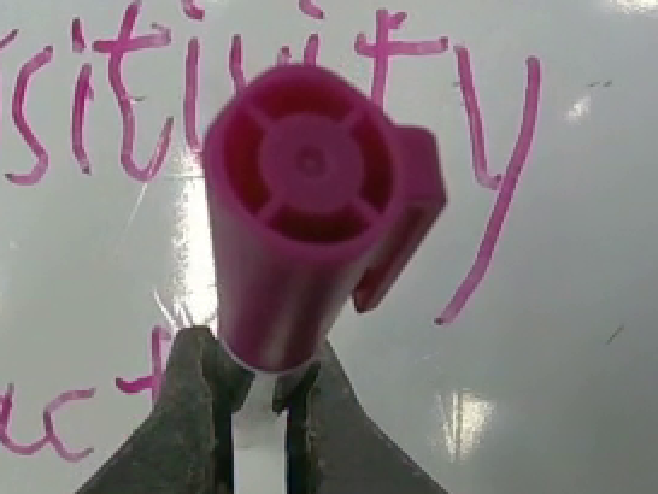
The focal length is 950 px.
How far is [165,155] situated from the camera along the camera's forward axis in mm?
207

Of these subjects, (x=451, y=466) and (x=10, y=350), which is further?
(x=10, y=350)

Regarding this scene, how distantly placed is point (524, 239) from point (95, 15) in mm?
104

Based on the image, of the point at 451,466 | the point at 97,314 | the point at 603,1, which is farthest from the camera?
the point at 97,314

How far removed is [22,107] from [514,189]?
0.371ft

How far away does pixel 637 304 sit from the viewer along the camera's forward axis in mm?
182

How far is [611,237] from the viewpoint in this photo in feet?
0.596

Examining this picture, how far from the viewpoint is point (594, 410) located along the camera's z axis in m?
0.188

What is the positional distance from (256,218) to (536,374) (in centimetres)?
14.0

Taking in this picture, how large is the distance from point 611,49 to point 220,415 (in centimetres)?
10.7

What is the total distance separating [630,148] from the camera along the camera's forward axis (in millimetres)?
178

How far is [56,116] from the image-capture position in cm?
21.3

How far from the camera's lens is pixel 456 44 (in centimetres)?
18.4

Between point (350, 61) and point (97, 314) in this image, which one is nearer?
point (350, 61)

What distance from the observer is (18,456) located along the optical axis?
0.763 feet

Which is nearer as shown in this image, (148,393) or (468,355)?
(468,355)

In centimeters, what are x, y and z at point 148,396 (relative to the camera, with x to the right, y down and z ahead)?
(-4.2, 3.5, 21.8)

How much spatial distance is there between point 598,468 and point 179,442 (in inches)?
4.48

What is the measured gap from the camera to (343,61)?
19.1 centimetres

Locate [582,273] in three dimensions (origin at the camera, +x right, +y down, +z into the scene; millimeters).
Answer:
(49, 5, 184)

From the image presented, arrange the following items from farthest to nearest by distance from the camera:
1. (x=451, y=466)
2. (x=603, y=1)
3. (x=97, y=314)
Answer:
(x=97, y=314) > (x=451, y=466) > (x=603, y=1)

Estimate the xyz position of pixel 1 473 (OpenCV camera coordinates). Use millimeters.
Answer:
(-83, 58, 235)
